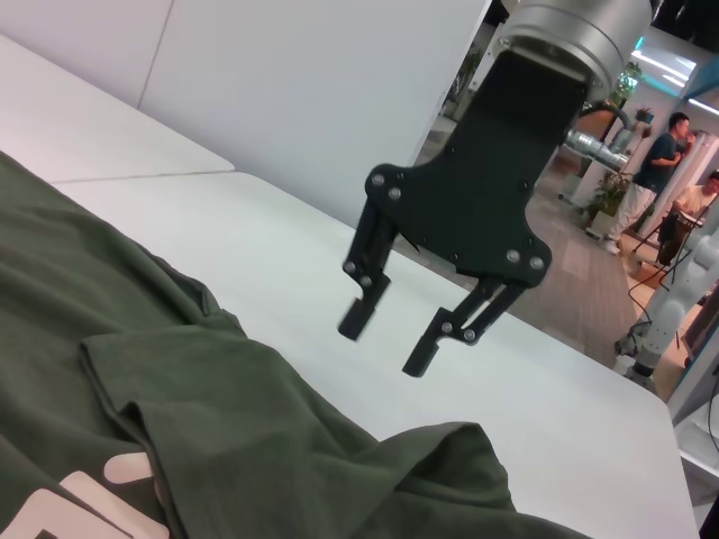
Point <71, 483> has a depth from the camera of 29.7 centimeters.
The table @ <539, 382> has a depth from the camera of 65.3 centimeters.
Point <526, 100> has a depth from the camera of 29.9 centimeters.
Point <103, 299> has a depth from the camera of 44.7 centimeters.
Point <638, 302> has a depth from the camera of 489.4 centimeters.
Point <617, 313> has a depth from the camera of 433.7 centimeters.
